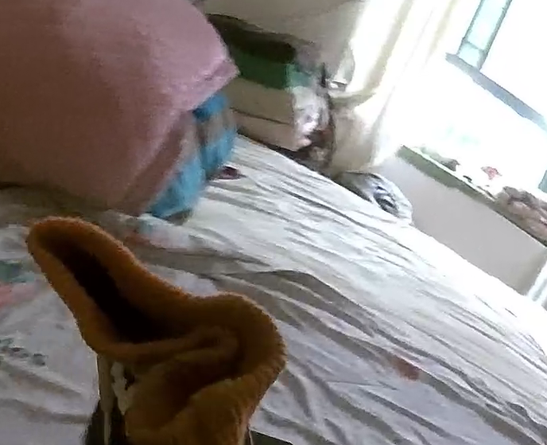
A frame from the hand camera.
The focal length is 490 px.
Input: farther from camera: the surface at (293, 26) or the surface at (207, 314)?
[A] the surface at (293, 26)
[B] the surface at (207, 314)
Output: [A] the surface at (293, 26)
Input: From where this photo was taken, how far away is the surface at (365, 171)?
[A] 3.92 m
[B] 2.63 m
Output: [B] 2.63 m
Input: i need the depth for the surface at (222, 419)
[A] 0.08 m
[B] 0.14 m
[C] 0.25 m
Output: [A] 0.08 m
Input: Depth reading at the surface at (361, 116)?
[A] 5.19 m
[B] 10.29 m
[C] 2.62 m
Output: [C] 2.62 m
